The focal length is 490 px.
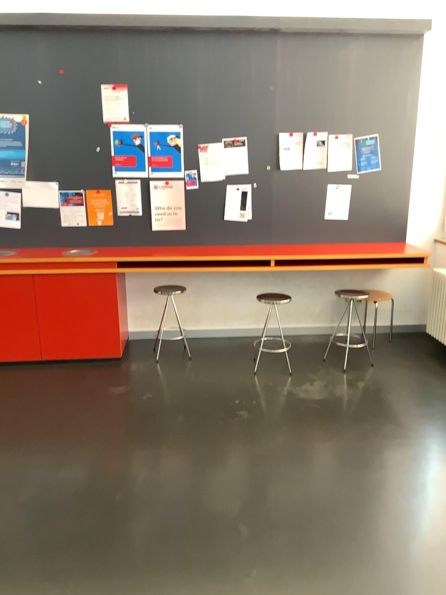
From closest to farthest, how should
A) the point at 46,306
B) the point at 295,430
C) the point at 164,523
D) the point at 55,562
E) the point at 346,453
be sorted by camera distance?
the point at 55,562 < the point at 164,523 < the point at 346,453 < the point at 295,430 < the point at 46,306

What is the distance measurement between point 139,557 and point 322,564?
0.76m

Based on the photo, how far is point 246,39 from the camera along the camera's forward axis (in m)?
4.03

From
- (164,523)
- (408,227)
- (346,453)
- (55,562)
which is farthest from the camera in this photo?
(408,227)

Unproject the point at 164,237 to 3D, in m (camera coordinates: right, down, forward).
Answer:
(-0.50, -0.48, 4.36)

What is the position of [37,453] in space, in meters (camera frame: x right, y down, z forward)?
(-1.05, 0.92, 2.81)

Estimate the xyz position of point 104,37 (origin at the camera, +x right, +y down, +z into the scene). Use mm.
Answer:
(-943, -2035, 3965)

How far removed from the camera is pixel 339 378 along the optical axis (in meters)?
3.81

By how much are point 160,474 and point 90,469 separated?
38 cm

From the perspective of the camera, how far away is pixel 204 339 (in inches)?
185

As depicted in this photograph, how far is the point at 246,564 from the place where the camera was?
2029 millimetres

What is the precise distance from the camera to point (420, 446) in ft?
9.38

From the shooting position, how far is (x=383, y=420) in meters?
3.16

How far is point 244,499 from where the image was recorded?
2.42m

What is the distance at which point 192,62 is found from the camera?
4059 mm

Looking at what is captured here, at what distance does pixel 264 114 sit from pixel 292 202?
788 mm

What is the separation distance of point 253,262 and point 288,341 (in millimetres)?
903

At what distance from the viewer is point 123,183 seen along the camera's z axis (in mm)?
4254

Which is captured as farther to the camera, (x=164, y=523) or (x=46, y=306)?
(x=46, y=306)

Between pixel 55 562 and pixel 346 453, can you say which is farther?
pixel 346 453

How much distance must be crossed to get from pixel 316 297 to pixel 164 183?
1.78m

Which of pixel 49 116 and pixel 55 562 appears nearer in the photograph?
pixel 55 562

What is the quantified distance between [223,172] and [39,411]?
242 cm
